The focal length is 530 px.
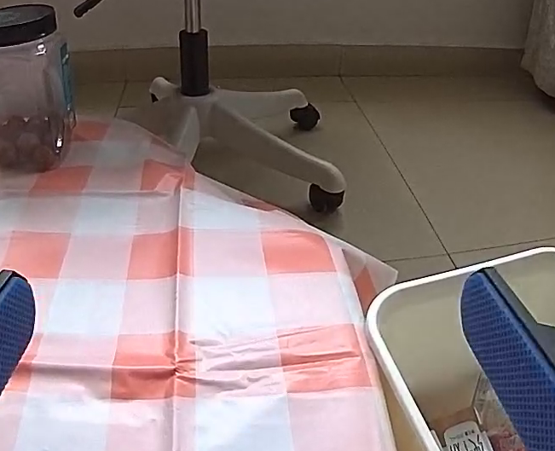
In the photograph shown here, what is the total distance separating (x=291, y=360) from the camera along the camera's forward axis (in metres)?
0.345

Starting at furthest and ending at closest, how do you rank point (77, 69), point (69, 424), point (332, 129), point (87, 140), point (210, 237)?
1. point (77, 69)
2. point (332, 129)
3. point (87, 140)
4. point (210, 237)
5. point (69, 424)

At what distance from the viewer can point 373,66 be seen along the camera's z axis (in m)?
1.417

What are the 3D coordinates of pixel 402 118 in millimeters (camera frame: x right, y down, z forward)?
(305, -253, 1229)

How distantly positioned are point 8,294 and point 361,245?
2.559ft

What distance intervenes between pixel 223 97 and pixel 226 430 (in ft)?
2.392

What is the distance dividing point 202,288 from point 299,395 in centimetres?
11.6

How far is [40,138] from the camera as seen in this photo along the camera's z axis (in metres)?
0.500

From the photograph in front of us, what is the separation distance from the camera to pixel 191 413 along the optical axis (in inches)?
12.06

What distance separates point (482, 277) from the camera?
0.348 ft

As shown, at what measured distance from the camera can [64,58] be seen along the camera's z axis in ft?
1.644

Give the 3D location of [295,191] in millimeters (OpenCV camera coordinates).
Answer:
(33, -62, 959)

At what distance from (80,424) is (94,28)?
4.012 ft

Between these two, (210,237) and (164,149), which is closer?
(210,237)

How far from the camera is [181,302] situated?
1.246 ft

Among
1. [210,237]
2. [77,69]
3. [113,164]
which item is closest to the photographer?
[210,237]

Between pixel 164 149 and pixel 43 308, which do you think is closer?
pixel 43 308

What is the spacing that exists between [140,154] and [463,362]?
1.278 ft

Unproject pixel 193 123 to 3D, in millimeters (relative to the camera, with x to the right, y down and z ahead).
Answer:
(-144, -174, 881)

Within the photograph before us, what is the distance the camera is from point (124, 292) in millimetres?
386

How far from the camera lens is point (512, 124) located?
1.222 metres

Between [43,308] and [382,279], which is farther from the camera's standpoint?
[382,279]

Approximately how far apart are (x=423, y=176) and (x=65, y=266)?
2.563ft
